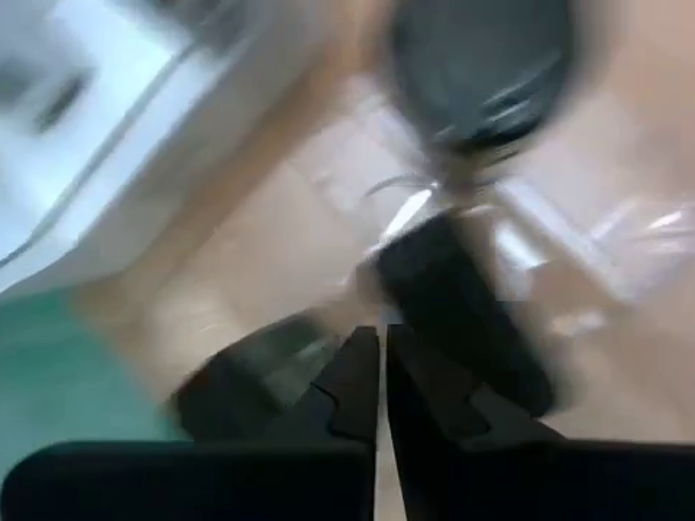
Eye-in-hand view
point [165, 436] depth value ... 24.3 centimeters
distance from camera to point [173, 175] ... 19.1 centimeters
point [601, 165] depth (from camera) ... 19.0 centimeters
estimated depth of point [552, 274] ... 19.7 centimeters
